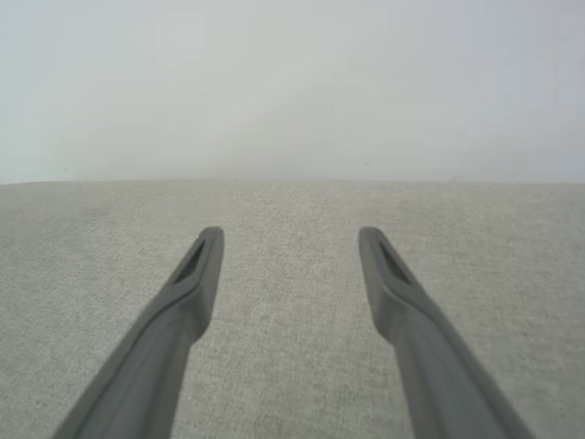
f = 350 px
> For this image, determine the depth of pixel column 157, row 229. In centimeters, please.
Somewhere near 29.6 centimeters.
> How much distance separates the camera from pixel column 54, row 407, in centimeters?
Roughly 16.1 centimeters.
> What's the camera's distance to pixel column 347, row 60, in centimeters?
It's 45.9 centimeters away.
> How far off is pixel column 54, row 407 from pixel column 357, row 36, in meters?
It comes to 0.477 meters.
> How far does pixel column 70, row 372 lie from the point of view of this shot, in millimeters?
Around 177 millimeters.
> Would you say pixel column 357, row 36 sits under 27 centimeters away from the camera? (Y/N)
N.
